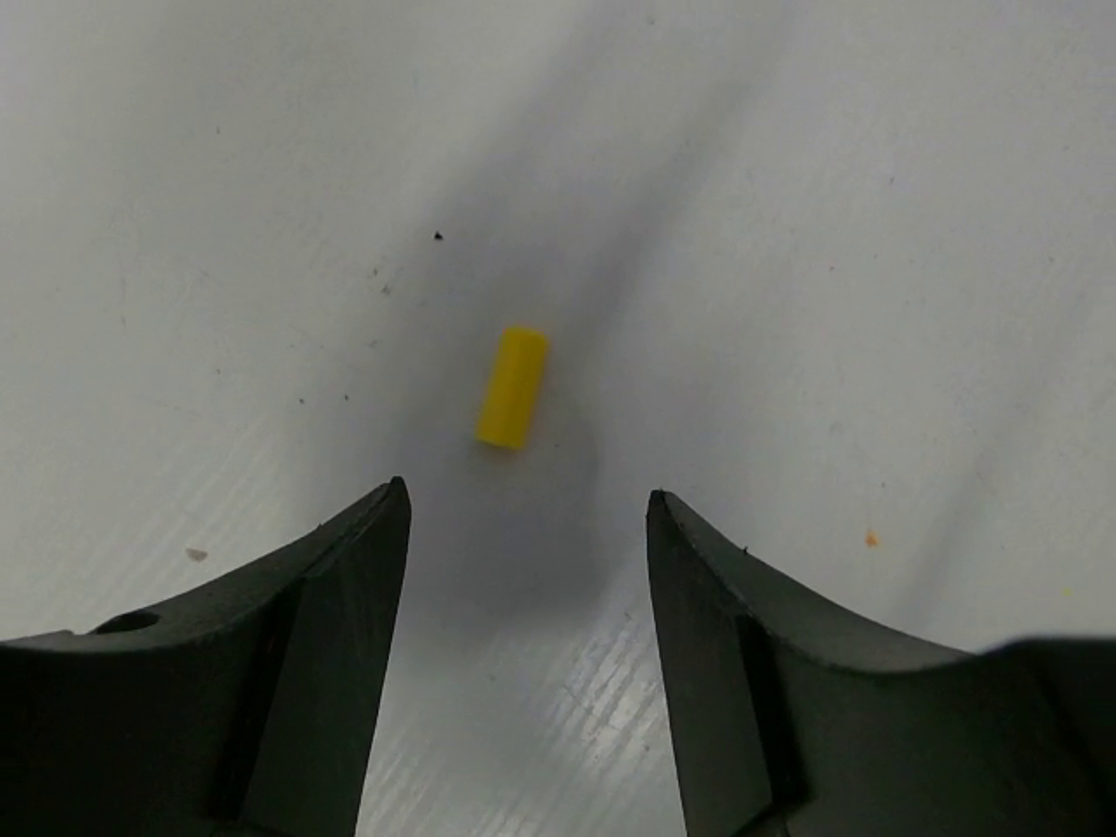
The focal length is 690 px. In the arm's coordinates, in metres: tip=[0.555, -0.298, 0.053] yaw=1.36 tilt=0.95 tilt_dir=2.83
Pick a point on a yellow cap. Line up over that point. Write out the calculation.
Yellow cap: pixel (517, 374)
Where the gripper would land: (517, 497)
Error right in the image ~ -0.001 m
Error up in the image ~ 0.033 m
Image right, in the arm's axes = (cos(yaw), sin(yaw)) = (cos(1.36), sin(1.36)) = (0.209, 0.978)
Image up, in the arm's axes = (-sin(yaw), cos(yaw)) = (-0.978, 0.209)
Move = error right * image right + error up * image up = -0.001 * (0.209, 0.978) + 0.033 * (-0.978, 0.209) = (-0.032, 0.006) m
Target = tip + move = (0.555, -0.298) + (-0.032, 0.006) = (0.523, -0.292) m
Distance to move = sqrt((-0.032)**2 + 0.006**2) = 0.033 m
Lined up before the move (within 0.02 m)? 0.033 >= 0.02, so no
